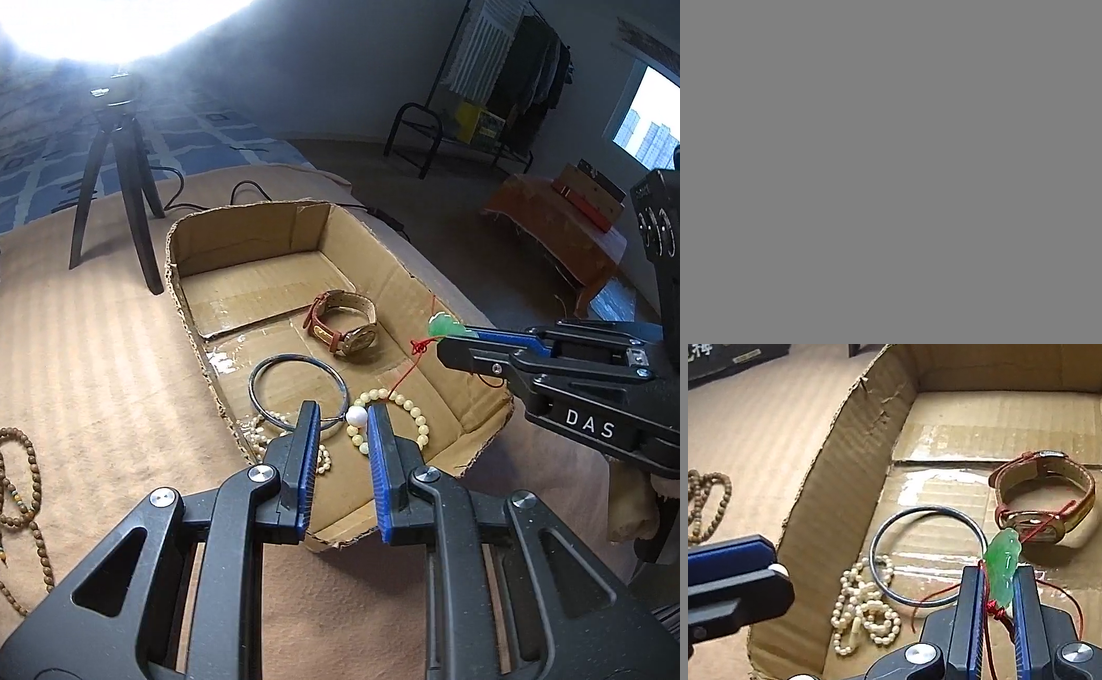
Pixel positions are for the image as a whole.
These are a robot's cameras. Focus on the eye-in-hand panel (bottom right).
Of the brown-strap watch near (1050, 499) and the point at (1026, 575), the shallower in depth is the point at (1026, 575).
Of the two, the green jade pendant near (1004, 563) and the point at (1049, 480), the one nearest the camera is the green jade pendant near (1004, 563).
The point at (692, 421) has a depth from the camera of 46.5cm.
